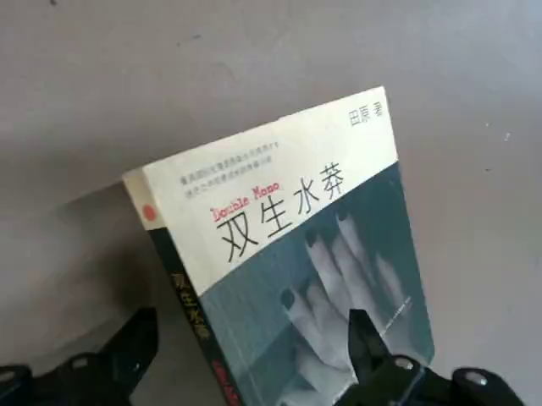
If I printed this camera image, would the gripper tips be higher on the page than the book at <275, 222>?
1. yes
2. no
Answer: 2
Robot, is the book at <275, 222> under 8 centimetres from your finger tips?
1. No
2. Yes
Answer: 2
